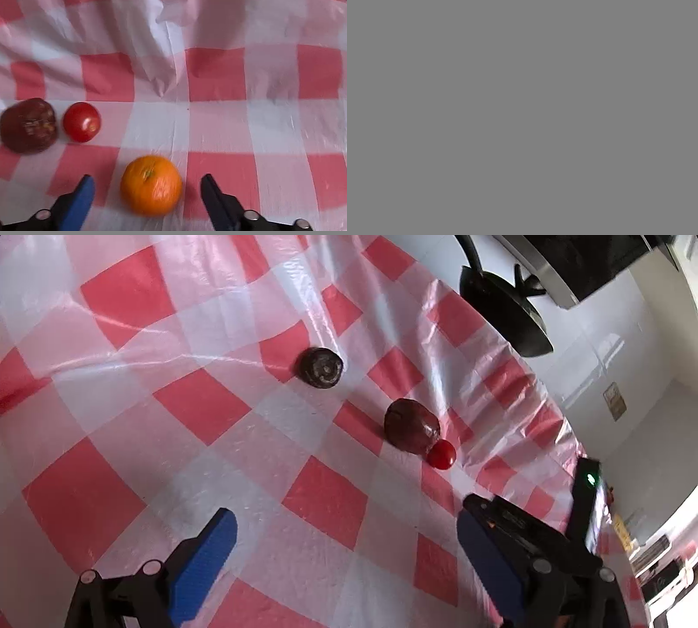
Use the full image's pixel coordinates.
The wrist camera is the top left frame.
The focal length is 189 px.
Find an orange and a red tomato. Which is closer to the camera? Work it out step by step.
Orange: pixel (151, 186), depth ~ 10.3 cm
Red tomato: pixel (82, 121), depth ~ 15.3 cm
Depths: 10.3 < 15.3
Answer: orange
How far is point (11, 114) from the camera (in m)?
0.150
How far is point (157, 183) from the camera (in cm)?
10.4
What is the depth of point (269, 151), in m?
0.135
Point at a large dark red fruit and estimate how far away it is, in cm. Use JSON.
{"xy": [28, 125], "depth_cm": 14.7}
